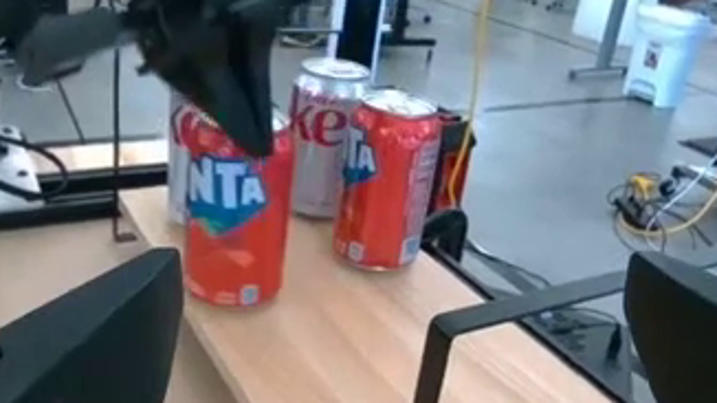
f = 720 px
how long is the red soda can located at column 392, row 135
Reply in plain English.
Maybe 126 mm.
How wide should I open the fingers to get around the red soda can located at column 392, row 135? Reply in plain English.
It's about 61 mm across.
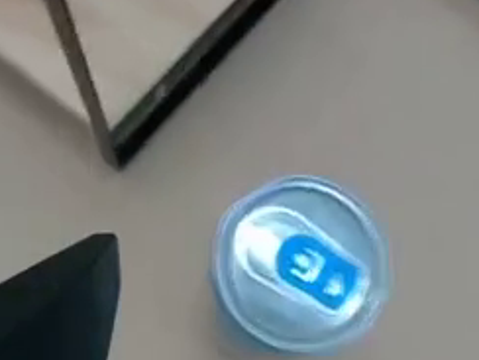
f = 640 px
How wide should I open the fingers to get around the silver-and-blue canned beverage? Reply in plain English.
It's about 53 mm across.
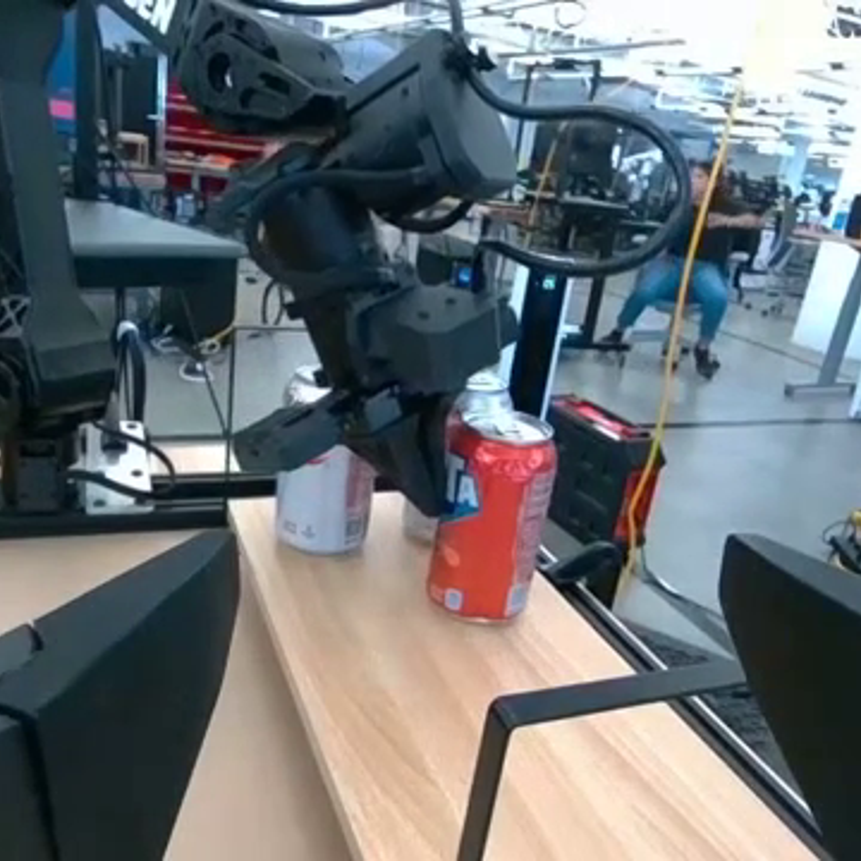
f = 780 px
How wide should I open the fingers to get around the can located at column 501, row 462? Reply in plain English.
It's about 59 mm across.
